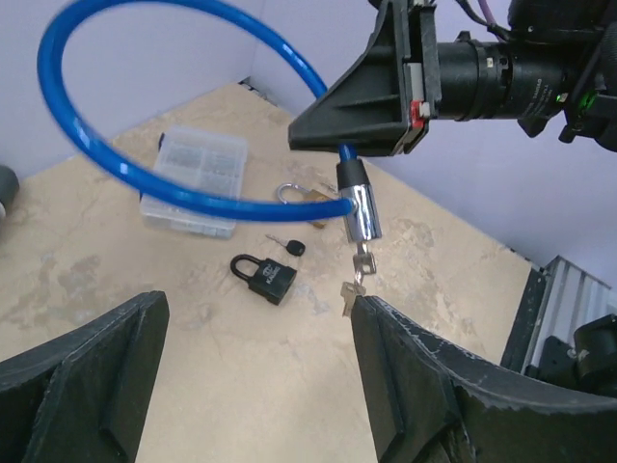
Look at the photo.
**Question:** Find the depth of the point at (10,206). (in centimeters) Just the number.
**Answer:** 54.7

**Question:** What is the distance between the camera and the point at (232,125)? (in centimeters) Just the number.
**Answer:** 79.8

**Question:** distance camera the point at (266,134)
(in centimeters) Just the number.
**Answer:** 81.1

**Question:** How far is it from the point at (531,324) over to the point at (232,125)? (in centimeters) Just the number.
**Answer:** 62.1

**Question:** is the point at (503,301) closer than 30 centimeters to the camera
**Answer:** Nope.

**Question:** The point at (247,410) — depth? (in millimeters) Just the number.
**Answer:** 464

